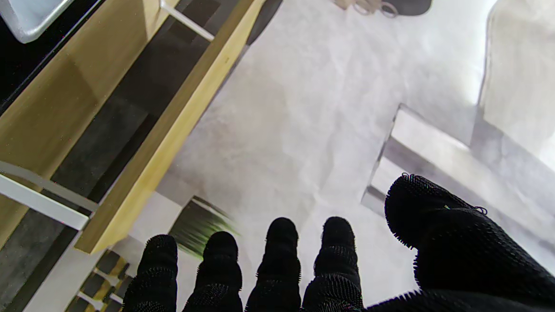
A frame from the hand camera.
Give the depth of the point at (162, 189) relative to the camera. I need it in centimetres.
approximately 48.5 centimetres
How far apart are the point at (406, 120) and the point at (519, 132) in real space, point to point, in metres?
approximately 0.363 metres
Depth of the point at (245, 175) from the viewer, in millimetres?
approximately 527 millimetres
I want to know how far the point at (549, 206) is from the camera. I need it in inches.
approximately 27.6 inches
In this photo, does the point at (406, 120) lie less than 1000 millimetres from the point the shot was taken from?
yes
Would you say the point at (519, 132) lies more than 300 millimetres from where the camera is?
yes
